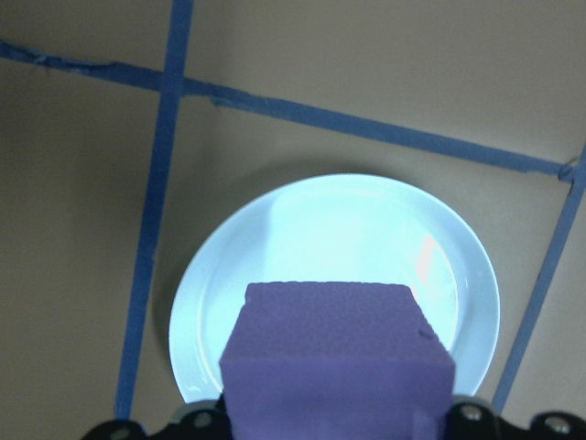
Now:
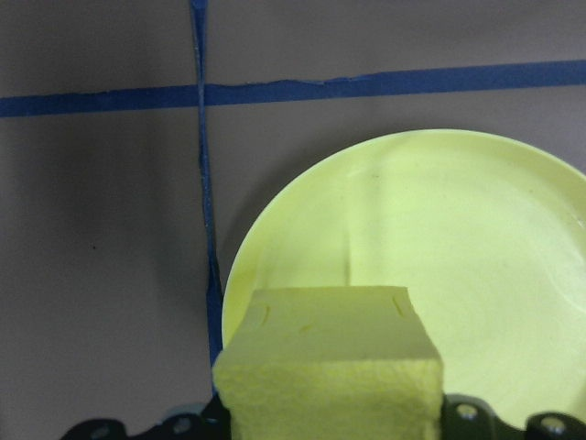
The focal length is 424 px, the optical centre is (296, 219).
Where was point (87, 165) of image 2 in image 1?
out of view
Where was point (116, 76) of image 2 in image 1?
out of view
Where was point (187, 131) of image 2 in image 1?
out of view
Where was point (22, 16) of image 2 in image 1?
out of view
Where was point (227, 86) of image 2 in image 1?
out of view
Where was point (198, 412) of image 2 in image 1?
on the gripper
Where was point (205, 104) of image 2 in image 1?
out of view
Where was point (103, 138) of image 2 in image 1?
out of view
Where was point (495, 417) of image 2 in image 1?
on the gripper
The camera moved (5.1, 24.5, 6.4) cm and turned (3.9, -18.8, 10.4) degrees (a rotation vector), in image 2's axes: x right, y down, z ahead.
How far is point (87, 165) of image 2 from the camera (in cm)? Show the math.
In image 1: out of view, so can't triangulate
Depth ≈ 22.4 cm
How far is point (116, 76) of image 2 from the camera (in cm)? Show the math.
In image 1: out of view, so can't triangulate
Depth ≈ 21.2 cm
